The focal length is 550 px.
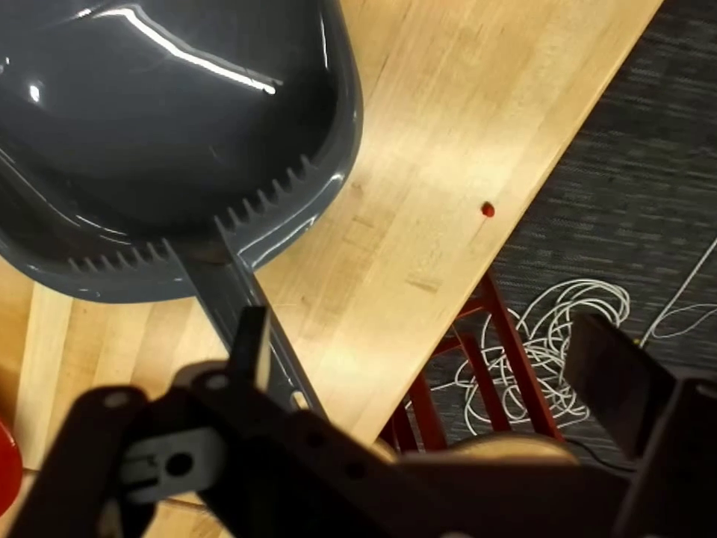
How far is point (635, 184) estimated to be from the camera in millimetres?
1520

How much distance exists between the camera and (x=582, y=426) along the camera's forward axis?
2.000 metres

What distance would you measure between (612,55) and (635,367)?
23.8 cm

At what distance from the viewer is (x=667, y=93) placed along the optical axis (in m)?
1.390

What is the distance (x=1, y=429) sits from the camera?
418 mm

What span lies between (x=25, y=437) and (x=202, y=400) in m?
0.427

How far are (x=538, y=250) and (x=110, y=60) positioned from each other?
1.477 metres

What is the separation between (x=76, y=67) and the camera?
0.292 m

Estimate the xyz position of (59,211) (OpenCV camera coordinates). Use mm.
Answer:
(-181, -35, 320)

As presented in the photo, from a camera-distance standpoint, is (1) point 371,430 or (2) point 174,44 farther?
(1) point 371,430

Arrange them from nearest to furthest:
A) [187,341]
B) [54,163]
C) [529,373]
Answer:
[54,163], [187,341], [529,373]

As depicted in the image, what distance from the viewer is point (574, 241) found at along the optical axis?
1607 mm

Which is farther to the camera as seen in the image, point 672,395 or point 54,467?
point 672,395

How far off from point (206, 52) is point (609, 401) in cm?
25.7

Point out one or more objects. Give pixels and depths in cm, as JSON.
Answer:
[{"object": "dust pan", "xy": [141, 134], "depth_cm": 31.3}]

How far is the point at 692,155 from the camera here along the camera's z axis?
148.3 centimetres

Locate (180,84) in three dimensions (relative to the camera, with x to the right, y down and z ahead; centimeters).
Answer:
(-9.9, -10.3, 29.9)

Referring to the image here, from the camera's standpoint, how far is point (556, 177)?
1.489 metres
